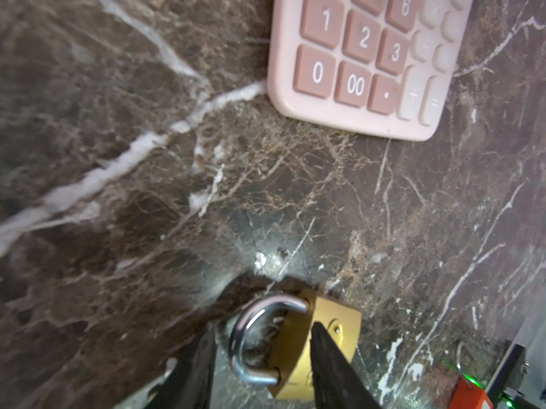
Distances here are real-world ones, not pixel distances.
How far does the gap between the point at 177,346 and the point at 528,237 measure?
0.468 meters

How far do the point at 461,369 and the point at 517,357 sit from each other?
0.629 ft

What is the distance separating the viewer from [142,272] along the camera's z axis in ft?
0.262

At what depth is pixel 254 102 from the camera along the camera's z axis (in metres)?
0.094

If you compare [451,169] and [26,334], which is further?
[451,169]

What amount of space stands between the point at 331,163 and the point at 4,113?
4.74 inches

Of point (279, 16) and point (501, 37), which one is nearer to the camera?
point (279, 16)

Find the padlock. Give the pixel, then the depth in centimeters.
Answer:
(335, 311), 11.4 centimeters

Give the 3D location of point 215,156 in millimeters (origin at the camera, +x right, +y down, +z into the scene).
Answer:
(-23, -17, 88)

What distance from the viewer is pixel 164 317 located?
8.6 cm

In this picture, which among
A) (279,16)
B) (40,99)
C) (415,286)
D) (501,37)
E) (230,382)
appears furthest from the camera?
(501,37)

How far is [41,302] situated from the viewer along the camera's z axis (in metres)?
0.066

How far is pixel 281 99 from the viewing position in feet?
0.287

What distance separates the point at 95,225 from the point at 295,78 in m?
0.084

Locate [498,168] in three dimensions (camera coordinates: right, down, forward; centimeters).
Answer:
(22.8, -3.5, 24.5)

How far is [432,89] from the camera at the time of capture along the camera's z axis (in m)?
0.129

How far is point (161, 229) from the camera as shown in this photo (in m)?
0.081

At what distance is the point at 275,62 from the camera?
3.30 inches
